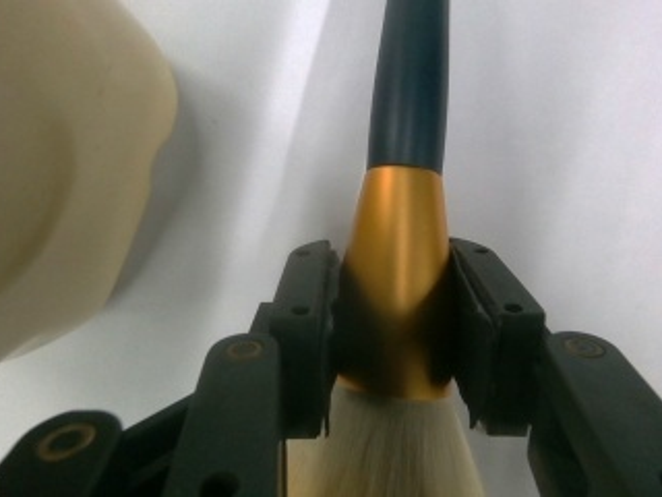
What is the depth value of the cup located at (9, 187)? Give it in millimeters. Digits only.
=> 68
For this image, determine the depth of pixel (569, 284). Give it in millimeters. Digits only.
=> 129
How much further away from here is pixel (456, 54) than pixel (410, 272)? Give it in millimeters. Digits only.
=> 41
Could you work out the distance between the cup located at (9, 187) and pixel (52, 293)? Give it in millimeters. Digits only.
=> 35
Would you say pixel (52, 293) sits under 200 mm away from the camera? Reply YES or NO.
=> YES.
